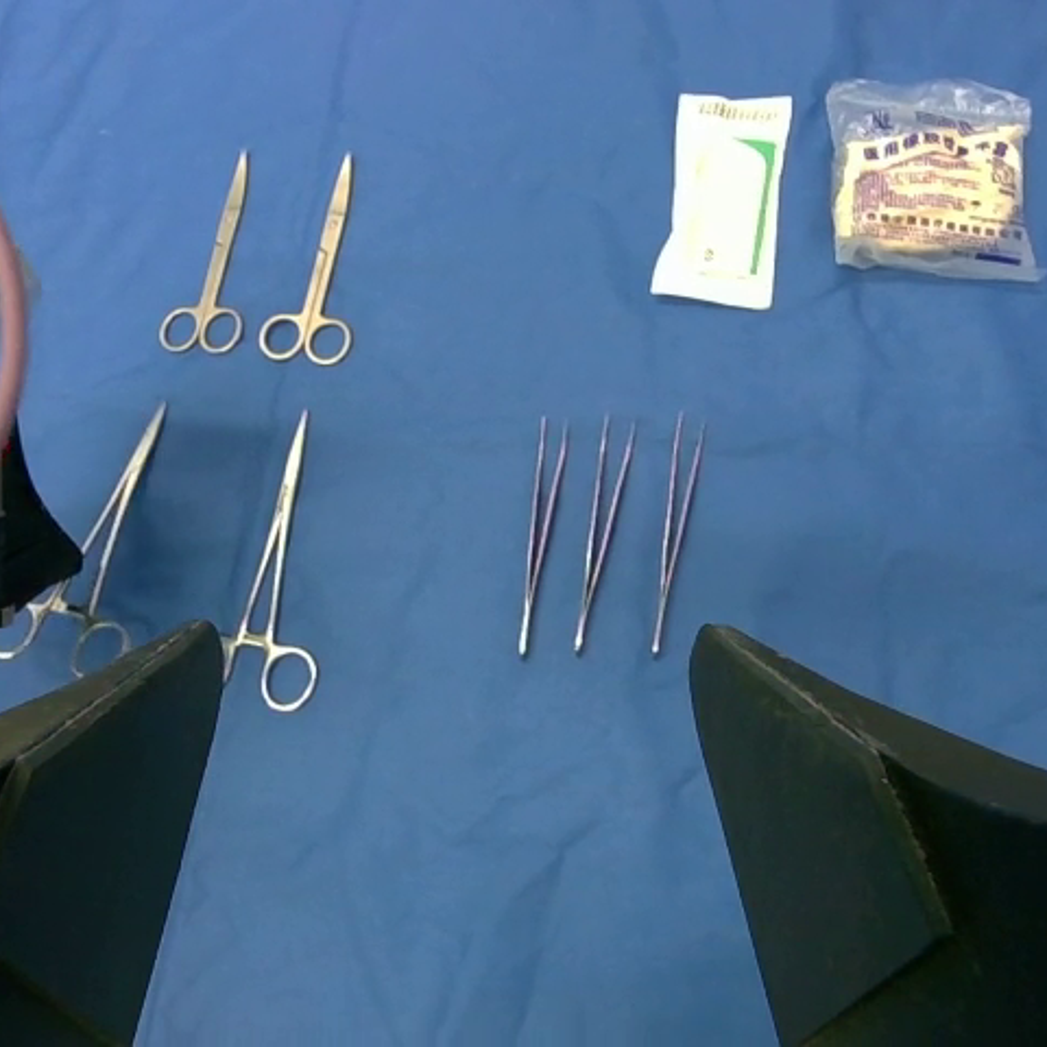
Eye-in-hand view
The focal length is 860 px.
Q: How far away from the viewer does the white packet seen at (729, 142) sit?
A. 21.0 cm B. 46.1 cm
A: B.
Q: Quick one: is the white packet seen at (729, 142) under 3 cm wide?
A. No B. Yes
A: A.
